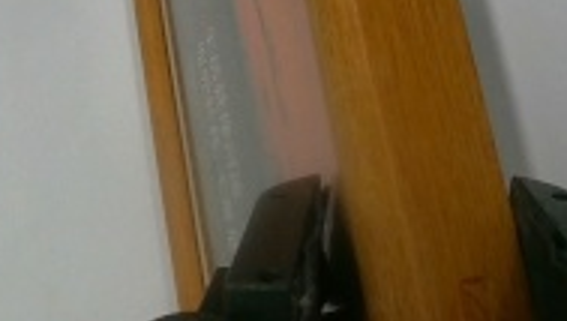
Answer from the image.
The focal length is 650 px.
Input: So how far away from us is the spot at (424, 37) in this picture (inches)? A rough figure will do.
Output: Estimated at 4 inches.
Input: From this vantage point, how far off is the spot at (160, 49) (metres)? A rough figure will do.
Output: It's 0.20 metres away.
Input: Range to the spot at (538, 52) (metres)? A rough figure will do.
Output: Maybe 0.21 metres.
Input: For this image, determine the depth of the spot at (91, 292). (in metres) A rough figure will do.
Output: I'd estimate 0.20 metres.
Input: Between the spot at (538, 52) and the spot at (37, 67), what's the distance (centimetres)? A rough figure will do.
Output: Somewhere around 16 centimetres.
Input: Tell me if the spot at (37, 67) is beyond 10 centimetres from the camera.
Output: yes
